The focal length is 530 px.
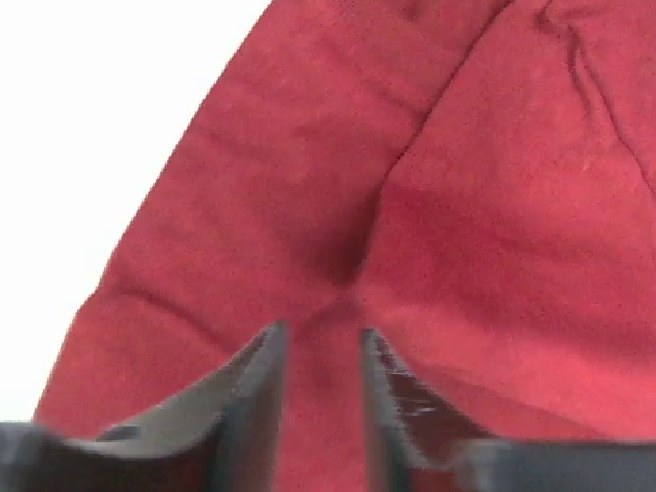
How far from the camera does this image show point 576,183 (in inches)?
8.94

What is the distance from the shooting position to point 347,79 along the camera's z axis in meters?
0.200

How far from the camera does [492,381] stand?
25.4 cm

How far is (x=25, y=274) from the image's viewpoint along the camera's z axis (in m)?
0.204

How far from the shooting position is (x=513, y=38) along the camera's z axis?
0.204m

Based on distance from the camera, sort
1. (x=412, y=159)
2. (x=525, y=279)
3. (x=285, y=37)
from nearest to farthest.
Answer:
(x=285, y=37) < (x=412, y=159) < (x=525, y=279)

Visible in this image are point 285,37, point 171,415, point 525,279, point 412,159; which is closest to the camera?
point 171,415

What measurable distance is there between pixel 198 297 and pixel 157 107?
0.246 feet

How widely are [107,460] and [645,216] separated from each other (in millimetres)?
257

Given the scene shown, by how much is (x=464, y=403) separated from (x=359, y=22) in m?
0.178

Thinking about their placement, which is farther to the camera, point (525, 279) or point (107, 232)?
point (525, 279)

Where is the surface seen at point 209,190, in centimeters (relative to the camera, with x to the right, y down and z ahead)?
(-4.5, -2.1, 20.5)

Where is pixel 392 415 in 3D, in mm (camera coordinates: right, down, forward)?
(10, 27, 83)

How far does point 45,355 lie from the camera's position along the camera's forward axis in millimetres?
216

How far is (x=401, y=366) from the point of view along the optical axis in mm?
107

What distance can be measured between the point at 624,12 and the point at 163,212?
195 mm

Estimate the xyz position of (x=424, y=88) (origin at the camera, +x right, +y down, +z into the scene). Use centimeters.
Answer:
(3.7, -6.0, 20.5)

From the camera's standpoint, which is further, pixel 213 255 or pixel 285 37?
pixel 213 255

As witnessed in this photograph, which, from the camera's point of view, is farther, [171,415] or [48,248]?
[48,248]

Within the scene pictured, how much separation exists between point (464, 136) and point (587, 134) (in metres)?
0.055

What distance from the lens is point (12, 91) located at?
0.606 feet

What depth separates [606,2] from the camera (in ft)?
0.672

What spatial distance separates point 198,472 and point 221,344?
6.55 inches
